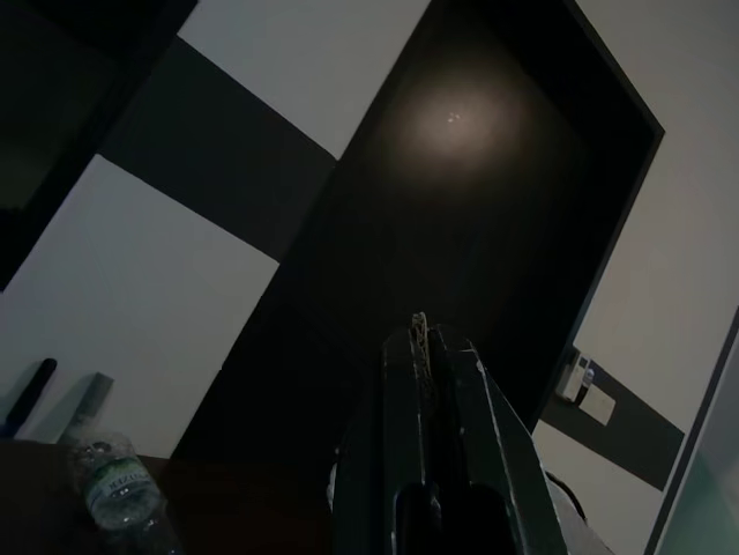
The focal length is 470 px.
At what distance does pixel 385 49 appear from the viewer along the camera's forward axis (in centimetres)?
90.7

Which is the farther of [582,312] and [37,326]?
[582,312]

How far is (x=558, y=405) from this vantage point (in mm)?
1124

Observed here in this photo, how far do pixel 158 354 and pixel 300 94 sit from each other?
511mm

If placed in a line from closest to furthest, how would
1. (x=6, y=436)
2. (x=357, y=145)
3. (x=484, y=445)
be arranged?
(x=484, y=445) → (x=6, y=436) → (x=357, y=145)

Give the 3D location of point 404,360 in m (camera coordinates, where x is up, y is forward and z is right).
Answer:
(-0.016, 0.087, 0.006)

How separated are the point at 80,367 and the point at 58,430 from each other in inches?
3.93

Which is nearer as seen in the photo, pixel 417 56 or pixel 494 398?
pixel 494 398

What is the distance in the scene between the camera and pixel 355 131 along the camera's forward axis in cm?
89.6

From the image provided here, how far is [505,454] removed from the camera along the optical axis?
68 mm

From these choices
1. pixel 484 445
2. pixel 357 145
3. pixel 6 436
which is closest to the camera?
pixel 484 445

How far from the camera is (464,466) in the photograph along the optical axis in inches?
2.59

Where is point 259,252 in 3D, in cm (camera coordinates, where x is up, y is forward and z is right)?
(3.6, 84.5, -20.7)

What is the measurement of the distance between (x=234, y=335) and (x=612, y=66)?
3.320ft

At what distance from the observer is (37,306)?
684 mm

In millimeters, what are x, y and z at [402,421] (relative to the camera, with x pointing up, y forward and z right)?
(-23, 72, 4)

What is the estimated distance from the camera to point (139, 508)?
466mm

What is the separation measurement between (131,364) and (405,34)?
2.592 ft

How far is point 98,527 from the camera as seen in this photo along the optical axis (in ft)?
1.483

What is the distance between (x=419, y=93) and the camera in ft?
3.128

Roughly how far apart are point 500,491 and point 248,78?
83.2 centimetres

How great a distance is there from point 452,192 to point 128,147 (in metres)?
0.627
